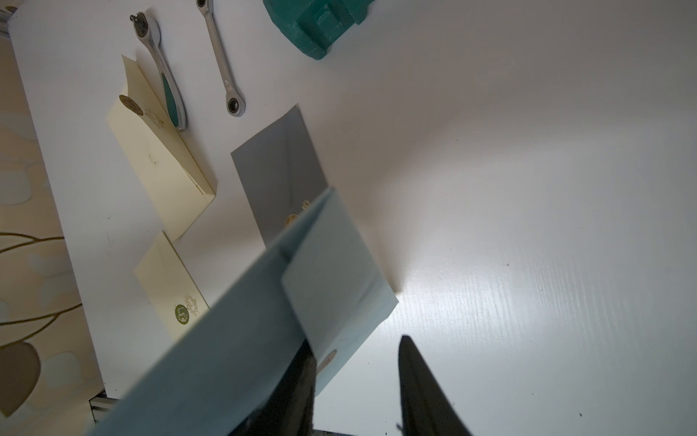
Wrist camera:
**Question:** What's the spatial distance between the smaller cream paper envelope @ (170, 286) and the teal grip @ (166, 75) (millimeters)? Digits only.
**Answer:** 291

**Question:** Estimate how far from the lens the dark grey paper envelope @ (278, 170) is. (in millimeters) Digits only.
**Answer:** 288

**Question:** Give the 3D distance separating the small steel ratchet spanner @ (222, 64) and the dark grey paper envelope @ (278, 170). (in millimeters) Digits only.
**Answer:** 140

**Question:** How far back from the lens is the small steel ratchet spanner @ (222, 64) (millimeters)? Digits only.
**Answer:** 296

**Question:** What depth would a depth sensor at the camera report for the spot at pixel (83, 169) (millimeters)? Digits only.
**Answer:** 441

